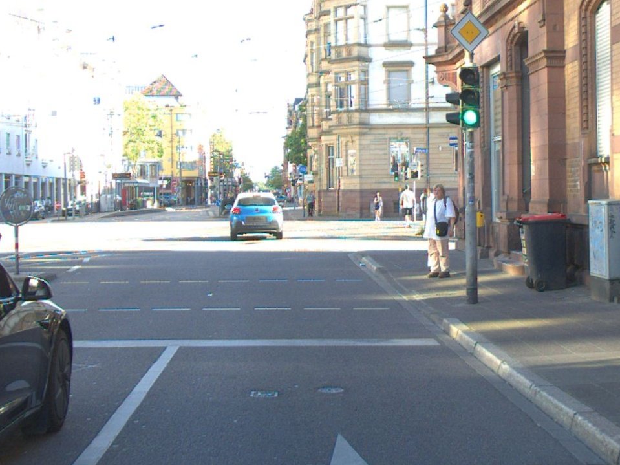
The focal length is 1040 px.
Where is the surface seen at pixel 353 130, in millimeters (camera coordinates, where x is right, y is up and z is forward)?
(2703, 6026, 64539)

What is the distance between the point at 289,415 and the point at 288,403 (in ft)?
1.64

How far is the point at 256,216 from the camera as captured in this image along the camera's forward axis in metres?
33.4

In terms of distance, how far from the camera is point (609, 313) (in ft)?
40.1

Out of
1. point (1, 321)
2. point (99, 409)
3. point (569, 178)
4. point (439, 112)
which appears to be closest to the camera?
point (1, 321)

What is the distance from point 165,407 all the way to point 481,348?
3.72 meters

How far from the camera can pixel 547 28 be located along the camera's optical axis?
1655 cm

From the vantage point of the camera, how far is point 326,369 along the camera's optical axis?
960cm

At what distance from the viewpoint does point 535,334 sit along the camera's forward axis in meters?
10.9

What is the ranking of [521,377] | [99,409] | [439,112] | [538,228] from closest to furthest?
[99,409], [521,377], [538,228], [439,112]

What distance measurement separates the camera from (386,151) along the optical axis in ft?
212

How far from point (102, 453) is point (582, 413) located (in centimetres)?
318

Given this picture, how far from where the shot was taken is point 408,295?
1653 centimetres

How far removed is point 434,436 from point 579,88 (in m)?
10.2

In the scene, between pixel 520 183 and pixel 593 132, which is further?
pixel 520 183

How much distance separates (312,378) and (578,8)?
9.13m

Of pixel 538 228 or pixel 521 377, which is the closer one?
pixel 521 377

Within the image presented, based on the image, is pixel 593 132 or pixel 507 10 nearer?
pixel 593 132

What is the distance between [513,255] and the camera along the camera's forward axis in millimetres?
19364

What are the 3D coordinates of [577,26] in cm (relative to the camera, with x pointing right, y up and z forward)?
(417, 305, 1593)

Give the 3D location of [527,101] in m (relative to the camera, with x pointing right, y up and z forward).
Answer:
(4.09, 2.35, 19.35)

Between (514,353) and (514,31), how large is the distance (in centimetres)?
1038

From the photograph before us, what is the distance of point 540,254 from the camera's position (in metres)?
15.3
